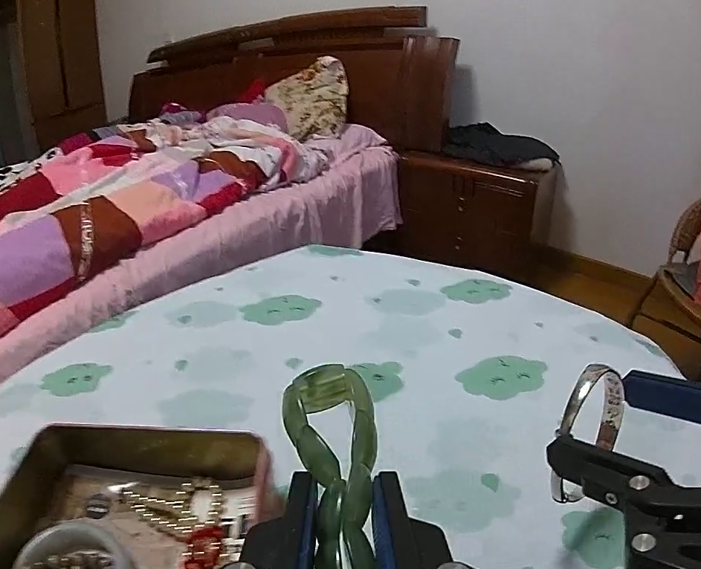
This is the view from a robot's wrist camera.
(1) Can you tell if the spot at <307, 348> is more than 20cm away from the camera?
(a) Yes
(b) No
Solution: a
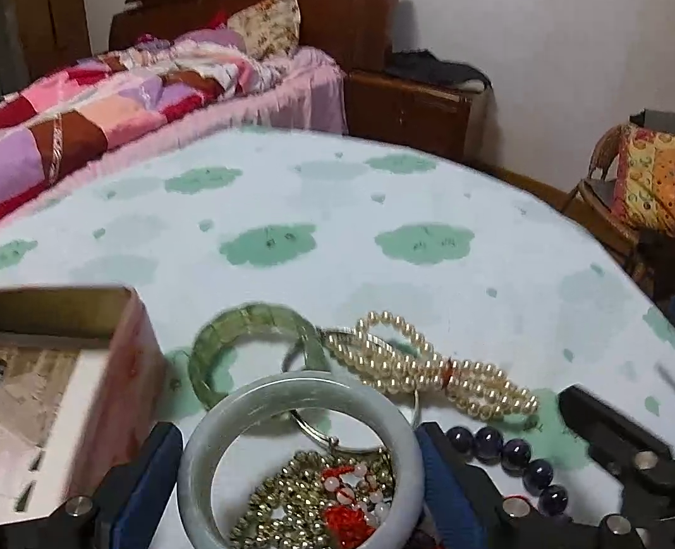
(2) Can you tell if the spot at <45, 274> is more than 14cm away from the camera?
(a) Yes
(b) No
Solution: a
